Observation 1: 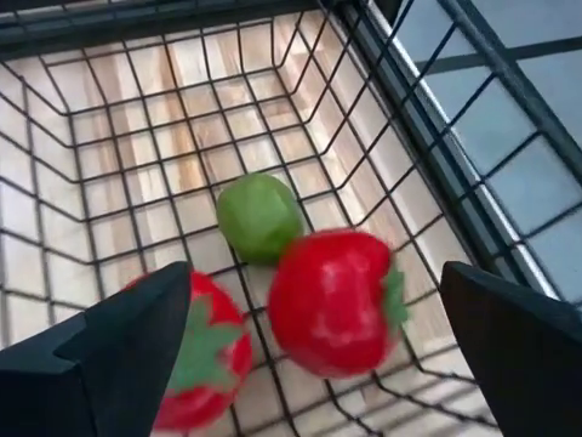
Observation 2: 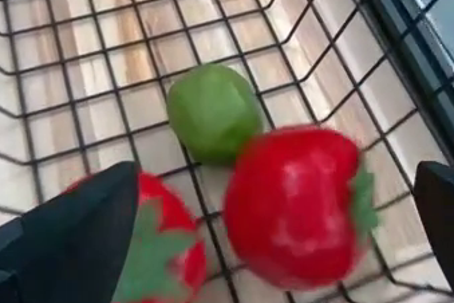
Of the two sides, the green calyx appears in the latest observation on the right.
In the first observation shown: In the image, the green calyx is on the right.
